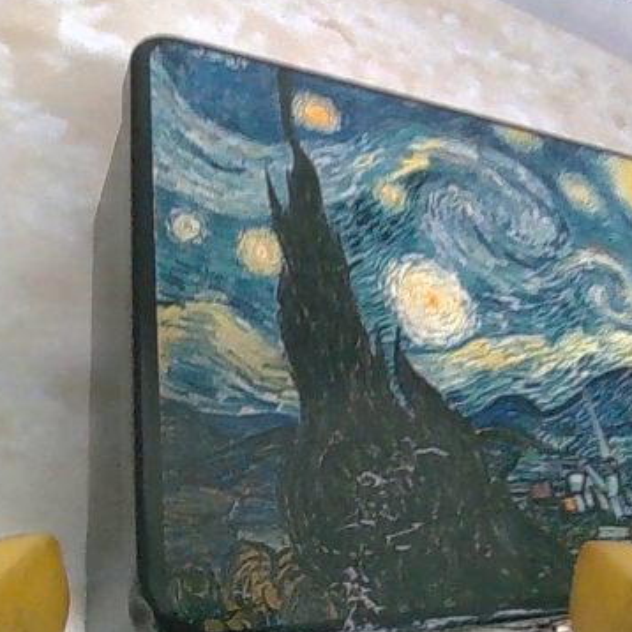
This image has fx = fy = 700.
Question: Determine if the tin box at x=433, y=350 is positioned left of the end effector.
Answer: No.

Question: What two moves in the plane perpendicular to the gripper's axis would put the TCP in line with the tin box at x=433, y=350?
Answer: The gripper should go 1.3 in to the right and 0.9 in down.

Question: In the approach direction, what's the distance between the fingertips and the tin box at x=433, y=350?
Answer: Around 4.2 in to go.

